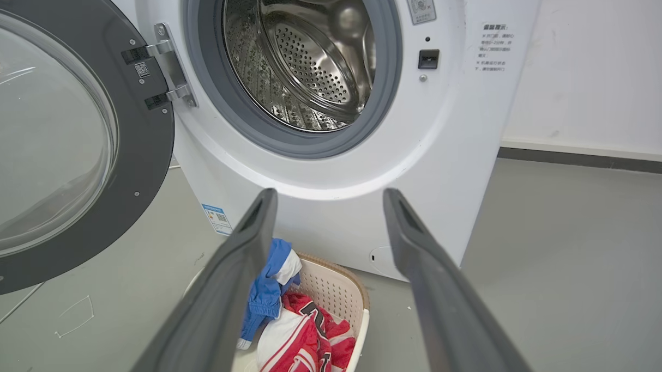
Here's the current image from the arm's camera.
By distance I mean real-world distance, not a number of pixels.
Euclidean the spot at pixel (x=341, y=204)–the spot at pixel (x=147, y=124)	354 millimetres
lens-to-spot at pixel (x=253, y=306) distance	485 millimetres
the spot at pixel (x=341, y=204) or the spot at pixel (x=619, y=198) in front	The spot at pixel (x=341, y=204)
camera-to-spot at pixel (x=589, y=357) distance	470 millimetres
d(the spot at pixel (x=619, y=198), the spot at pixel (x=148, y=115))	1171 millimetres
